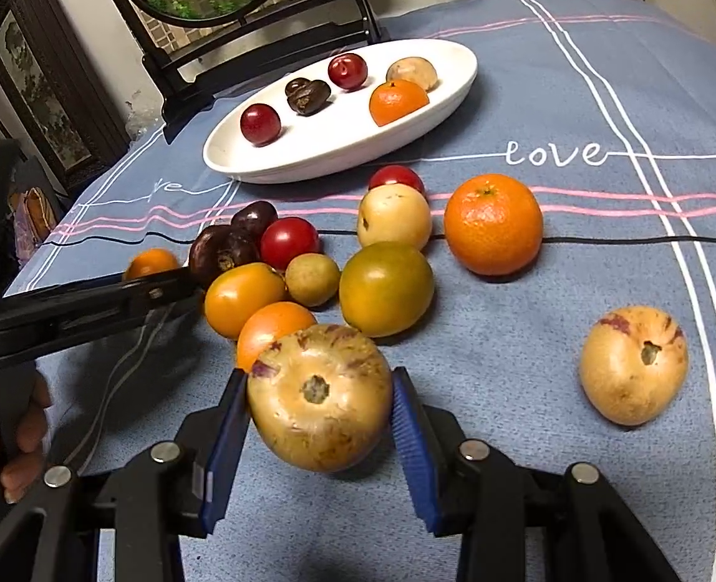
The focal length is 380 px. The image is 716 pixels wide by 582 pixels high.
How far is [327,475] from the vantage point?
5.12 inches

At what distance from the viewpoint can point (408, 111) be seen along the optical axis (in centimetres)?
23.8

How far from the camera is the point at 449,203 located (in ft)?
0.530

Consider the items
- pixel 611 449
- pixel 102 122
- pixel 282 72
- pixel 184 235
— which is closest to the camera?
pixel 611 449

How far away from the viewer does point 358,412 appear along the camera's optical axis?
4.05 inches

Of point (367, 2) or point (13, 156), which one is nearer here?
point (13, 156)

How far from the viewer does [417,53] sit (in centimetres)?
33.1

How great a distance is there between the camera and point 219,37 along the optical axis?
1.443ft

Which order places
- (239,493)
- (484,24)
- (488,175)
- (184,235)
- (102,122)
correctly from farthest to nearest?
(102,122) > (484,24) > (184,235) > (488,175) > (239,493)

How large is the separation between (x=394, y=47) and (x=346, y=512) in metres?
0.411

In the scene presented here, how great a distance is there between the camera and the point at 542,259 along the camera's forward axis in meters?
0.161

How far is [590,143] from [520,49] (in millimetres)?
179

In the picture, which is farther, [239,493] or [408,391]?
[239,493]

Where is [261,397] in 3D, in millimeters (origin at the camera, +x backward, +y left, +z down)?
(-105, 28, 31)

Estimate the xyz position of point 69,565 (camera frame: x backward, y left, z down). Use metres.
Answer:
(-0.039, 0.048, 0.049)

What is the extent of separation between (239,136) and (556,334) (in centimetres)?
33.6

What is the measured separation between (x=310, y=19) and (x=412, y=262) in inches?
45.51

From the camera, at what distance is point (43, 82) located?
1.033 meters

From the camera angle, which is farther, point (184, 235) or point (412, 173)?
point (184, 235)

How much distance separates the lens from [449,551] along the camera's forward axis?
0.326 ft

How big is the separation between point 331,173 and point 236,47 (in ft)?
3.869

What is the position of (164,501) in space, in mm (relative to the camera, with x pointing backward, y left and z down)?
(-60, 36, 42)

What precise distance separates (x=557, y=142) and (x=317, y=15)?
1071 millimetres
